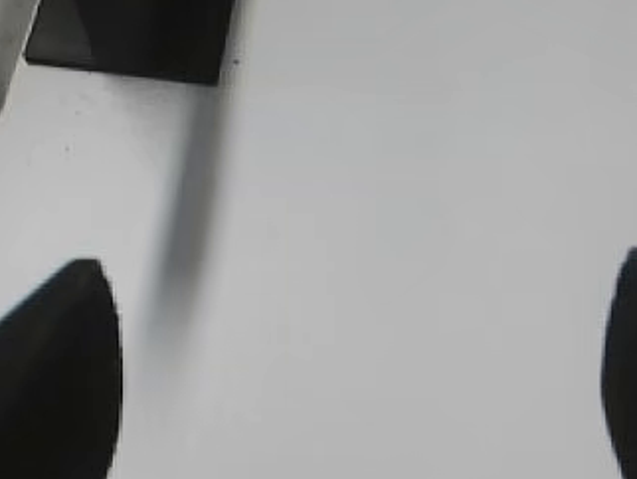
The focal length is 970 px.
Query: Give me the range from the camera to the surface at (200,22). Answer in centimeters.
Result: 40.2 cm
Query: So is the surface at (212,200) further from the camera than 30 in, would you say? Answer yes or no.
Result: No
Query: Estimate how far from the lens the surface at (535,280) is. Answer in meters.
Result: 0.369 m
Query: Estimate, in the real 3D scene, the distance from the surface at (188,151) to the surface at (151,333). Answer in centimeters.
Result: 7.3 cm
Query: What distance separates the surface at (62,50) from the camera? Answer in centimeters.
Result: 39.5 cm
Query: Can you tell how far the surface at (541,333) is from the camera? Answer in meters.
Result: 0.362 m
